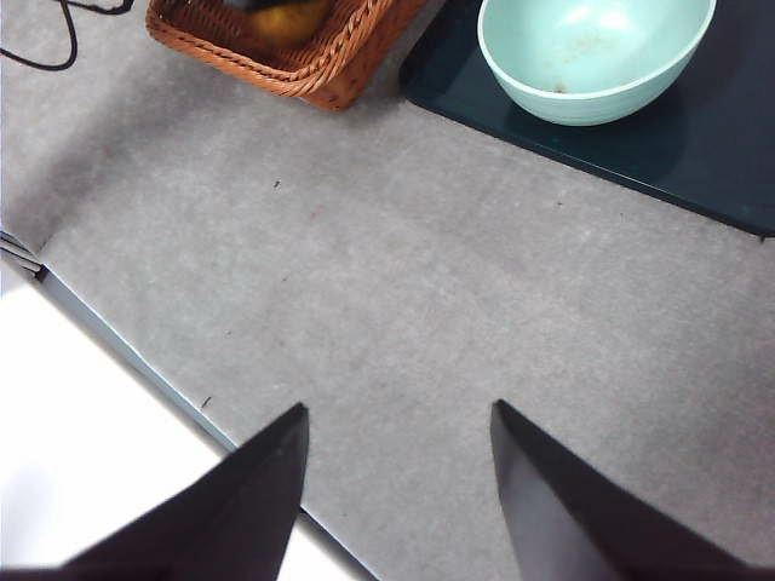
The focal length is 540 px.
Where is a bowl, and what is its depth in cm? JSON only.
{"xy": [592, 53], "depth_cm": 34.5}
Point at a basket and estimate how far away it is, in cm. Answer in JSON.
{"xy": [327, 65], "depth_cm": 33.4}
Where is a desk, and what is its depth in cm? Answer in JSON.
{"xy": [400, 266], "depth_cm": 33.9}
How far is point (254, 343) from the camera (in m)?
0.35
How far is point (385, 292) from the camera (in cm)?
33.6
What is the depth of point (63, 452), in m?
0.37
